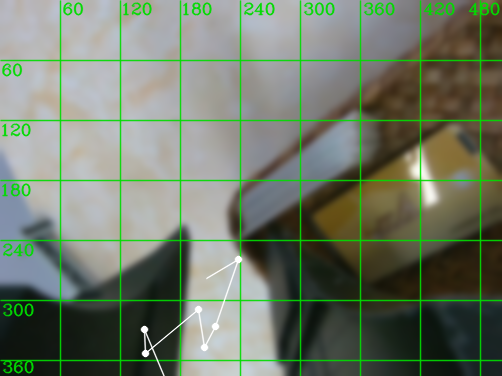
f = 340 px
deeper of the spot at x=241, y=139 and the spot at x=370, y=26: The spot at x=241, y=139
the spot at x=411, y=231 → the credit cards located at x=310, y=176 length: 7.7 centimetres
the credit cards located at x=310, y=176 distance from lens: 10.3 centimetres
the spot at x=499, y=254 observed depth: 13.4 centimetres
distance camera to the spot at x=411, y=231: 15.3 centimetres
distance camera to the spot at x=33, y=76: 27.3 centimetres
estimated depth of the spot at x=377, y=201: 16.0 centimetres
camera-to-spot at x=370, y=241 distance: 16.1 centimetres
